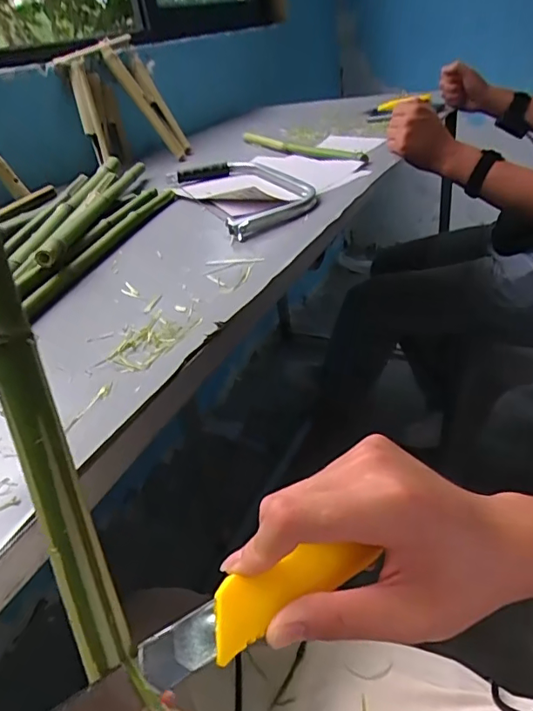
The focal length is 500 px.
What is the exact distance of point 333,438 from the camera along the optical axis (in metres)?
1.518

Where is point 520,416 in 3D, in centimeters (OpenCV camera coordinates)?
(63.4, 15.1, 126.0)

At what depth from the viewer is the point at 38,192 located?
84.4 centimetres

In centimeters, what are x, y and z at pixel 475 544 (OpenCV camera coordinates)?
(9.4, 8.5, 22.8)

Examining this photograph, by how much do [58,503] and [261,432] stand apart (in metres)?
1.211

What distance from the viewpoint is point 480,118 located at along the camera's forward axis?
1148 millimetres

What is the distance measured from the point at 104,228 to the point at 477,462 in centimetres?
111.2

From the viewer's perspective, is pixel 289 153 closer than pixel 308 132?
Yes

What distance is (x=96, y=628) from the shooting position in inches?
7.62

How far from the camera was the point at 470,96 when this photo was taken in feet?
3.556

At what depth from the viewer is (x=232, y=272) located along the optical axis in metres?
0.526

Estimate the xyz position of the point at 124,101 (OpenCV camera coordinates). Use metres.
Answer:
(-0.305, -0.543, 1.080)

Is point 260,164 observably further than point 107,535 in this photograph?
No

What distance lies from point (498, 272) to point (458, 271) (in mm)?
92

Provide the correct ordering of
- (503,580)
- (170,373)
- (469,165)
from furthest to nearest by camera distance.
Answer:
(469,165)
(170,373)
(503,580)

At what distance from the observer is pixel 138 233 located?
26.72 inches

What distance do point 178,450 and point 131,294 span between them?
37.83 inches

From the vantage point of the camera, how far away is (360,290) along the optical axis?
43.23 inches

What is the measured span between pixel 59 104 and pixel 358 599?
1042 mm

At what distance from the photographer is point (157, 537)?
3.702 ft

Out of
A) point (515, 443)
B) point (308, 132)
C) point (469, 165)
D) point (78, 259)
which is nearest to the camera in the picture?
point (78, 259)

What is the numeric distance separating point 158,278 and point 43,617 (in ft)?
2.980

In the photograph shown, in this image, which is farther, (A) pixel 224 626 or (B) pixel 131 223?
(B) pixel 131 223
